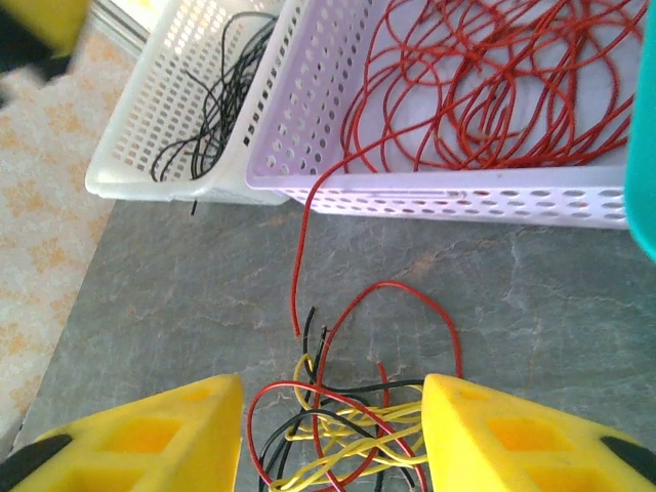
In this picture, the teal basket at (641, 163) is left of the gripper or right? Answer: Right.
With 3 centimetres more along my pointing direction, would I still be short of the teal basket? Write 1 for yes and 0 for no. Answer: 1
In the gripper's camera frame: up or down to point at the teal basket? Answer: Up.
